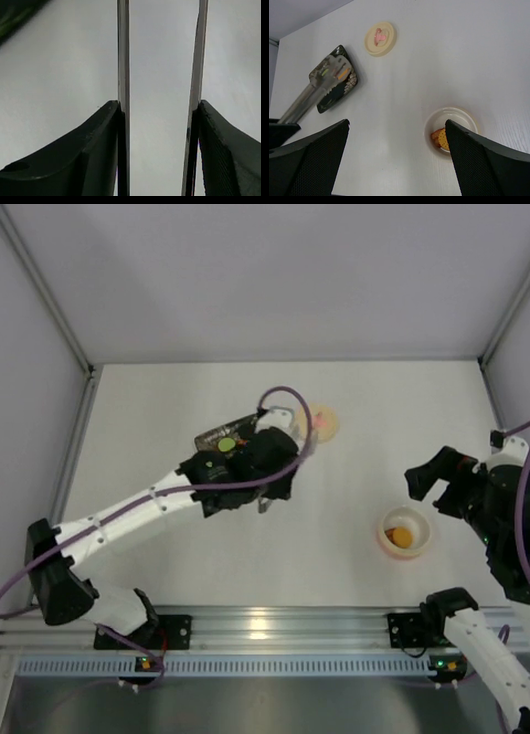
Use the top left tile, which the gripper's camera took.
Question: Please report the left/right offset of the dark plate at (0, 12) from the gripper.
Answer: Left by 16.0 cm

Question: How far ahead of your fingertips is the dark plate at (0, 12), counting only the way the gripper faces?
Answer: 16.3 cm

